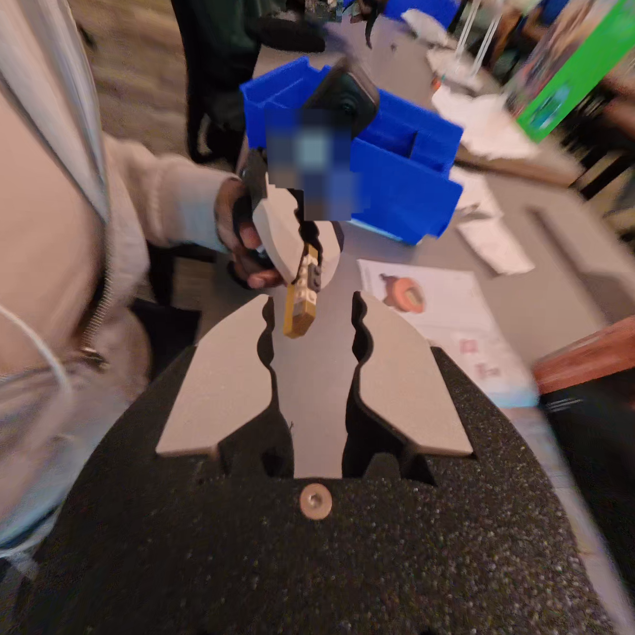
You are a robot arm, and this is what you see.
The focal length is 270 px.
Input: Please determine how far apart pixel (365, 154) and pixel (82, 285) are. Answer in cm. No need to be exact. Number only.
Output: 30
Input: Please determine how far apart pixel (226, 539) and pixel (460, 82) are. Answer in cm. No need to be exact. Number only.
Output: 115
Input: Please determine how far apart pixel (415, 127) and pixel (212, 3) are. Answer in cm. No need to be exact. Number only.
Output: 54
